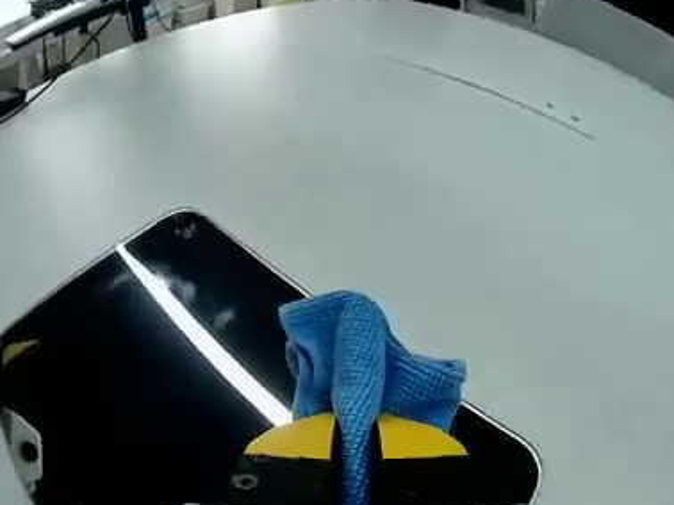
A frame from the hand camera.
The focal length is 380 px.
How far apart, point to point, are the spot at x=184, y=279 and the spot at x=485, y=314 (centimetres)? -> Roughly 14.6 centimetres.
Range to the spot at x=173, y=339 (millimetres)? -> About 149 millimetres from the camera.
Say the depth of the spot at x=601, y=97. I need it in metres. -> It's roughly 0.436 metres from the lens.
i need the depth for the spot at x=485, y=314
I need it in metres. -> I'd say 0.166 metres.
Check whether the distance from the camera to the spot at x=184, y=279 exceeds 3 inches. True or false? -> true
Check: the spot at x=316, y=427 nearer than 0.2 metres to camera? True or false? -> true
